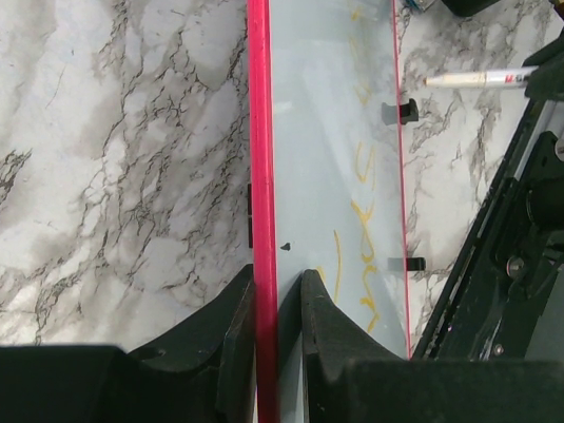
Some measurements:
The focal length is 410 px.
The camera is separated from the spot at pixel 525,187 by 493 mm.
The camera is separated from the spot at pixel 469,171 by 466 mm.
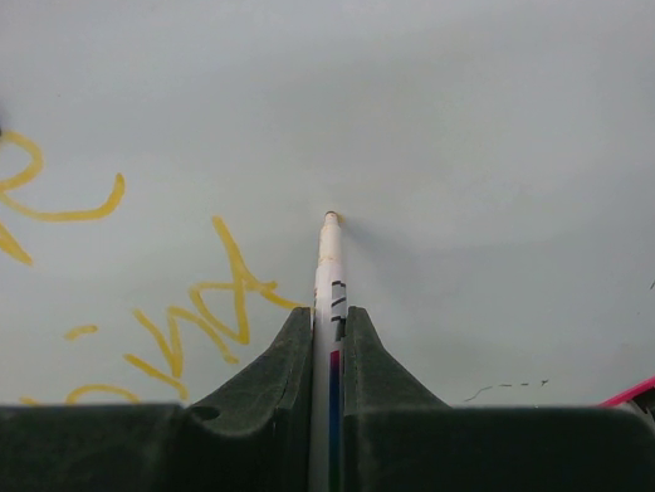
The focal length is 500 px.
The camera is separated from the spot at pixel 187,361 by 213 mm.
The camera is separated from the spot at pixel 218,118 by 168 mm.
